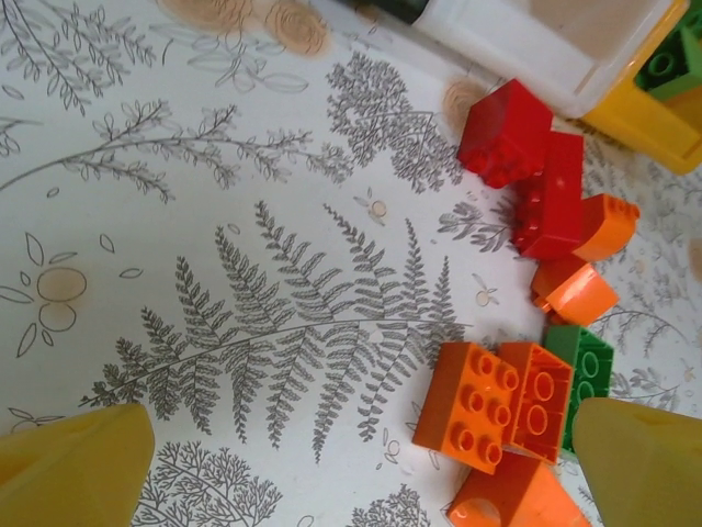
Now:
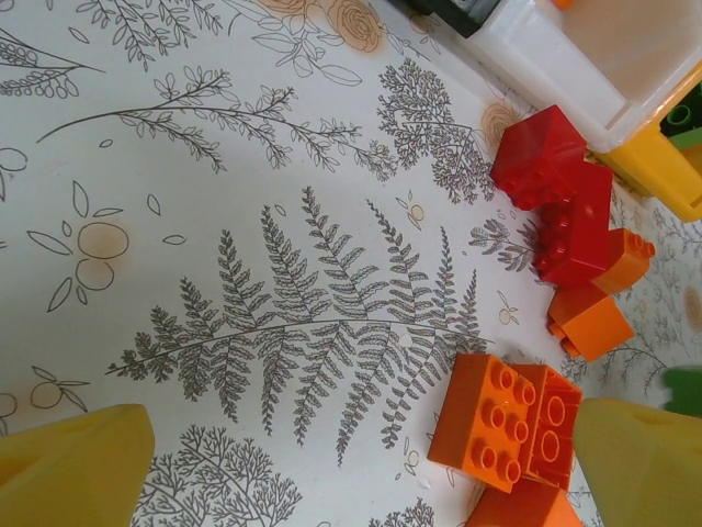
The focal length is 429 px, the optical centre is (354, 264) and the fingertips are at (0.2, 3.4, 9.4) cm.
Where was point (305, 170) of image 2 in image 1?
[256, 186]
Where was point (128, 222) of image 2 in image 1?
[84, 263]
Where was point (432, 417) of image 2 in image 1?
[410, 407]
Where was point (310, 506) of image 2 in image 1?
[292, 503]
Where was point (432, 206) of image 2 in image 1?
[395, 200]
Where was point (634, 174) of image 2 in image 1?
[614, 133]
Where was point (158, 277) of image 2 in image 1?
[119, 310]
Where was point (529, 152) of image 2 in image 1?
[492, 131]
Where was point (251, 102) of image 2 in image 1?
[194, 127]
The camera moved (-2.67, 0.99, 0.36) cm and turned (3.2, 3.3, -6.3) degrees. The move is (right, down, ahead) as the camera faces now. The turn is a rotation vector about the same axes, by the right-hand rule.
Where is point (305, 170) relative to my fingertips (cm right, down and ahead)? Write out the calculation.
In image 1: (256, 186)
Lens distortion: small
Corrected for the turn = (256, 186) rotated by (-3.2, -3.3, 6.3) degrees = (239, 198)
Disparity in x = 239 - 305 = -66 px
Pixels from centre = 239 - 354 = -115 px
Depth = (focal length * move right - pixels from centre * move ahead) / disparity = (429 * (-2.67) - (-115) * 0.36) / (-66) = (-1145.43 - (-41.4)) / (-66) = -1104.03 / (-66) = 16.7 cm
Right of the camera = (x - centre x) * depth / focal length = (305 - 354) * 16.7 / 429 = -1.9 cm
Down from the camera = (y - centre y) * depth / focal length = (170 - 264) * 16.7 / 429 = -3.7 cm
From the fingertips = (right, down, depth) - fingertips = (-1.9, -3.7, 16.7) - (0.2, 3.4, 9.4) = (-2.1, -7.1, 7.3) cm
Between the fingers? no
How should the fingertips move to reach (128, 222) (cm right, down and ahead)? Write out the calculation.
In image 1: (84, 263)
Lens distortion: small
Corrected for the turn = (84, 263) rotated by (-3.2, -3.3, 6.3) degrees = (49, 255)
Disparity in x = 49 - 128 = -79 px
Pixels from centre = 49 - 354 = -305 px
Depth = (focal length * move right - pixels from centre * move ahead) / disparity = (429 * (-2.67) - (-305) * 0.36) / (-79) = (-1145.43 - (-109.8)) / (-79) = -1035.63 / (-79) = 13.1 cm
Right of the camera = (x - centre x) * depth / focal length = (128 - 354) * 13.1 / 429 = -6.9 cm
Down from the camera = (y - centre y) * depth / focal length = (222 - 264) * 13.1 / 429 = -1.3 cm
From the fingertips = (right, down, depth) - fingertips = (-6.9, -1.3, 13.1) - (0.2, 3.4, 9.4) = (-7.1, -4.7, 3.7) cm
Between the fingers? no
